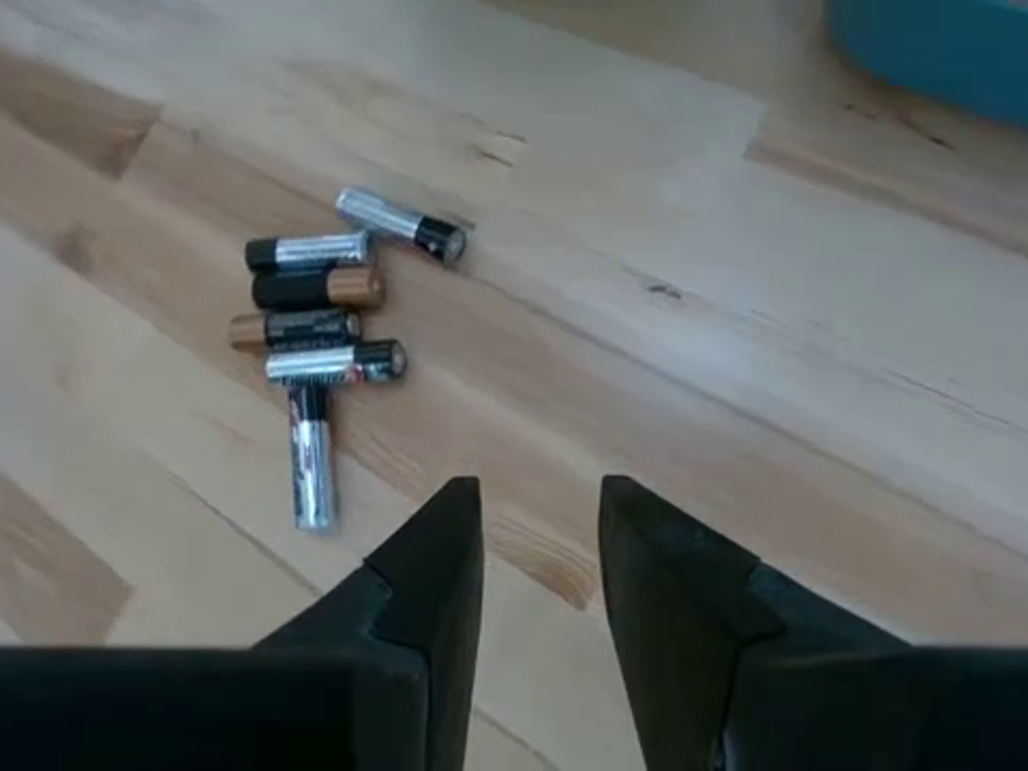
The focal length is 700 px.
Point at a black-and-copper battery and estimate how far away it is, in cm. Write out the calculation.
Position in the image: (348, 288)
Edge pixels: (253, 291), (384, 287)
Apparent span = √((384 - 253)² + (291 - 287)²) = 131 px
True span ≈ 5.0 cm
Distance = focal length × true span / apparent span = 700 × 5.0 / 131 = 26.7 cm
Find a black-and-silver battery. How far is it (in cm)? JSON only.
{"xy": [440, 236], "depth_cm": 23.9}
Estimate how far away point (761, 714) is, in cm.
5.6
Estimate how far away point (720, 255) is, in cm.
22.4
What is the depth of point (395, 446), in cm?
24.4
